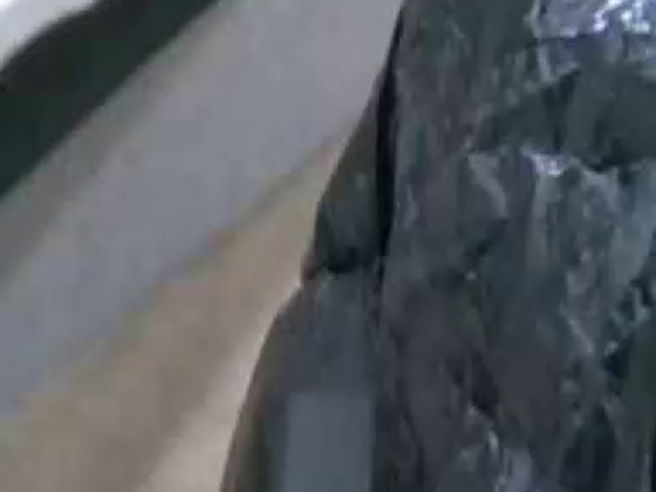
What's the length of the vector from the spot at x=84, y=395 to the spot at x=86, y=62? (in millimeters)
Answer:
227 millimeters
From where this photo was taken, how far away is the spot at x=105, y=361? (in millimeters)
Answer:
609 millimeters
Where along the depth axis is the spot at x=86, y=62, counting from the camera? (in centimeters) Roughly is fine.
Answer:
42 centimeters
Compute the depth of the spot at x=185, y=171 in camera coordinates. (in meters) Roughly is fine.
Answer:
0.62 meters
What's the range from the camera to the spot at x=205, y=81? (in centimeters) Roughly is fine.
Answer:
60 centimeters
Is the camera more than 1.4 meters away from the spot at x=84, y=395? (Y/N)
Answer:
N
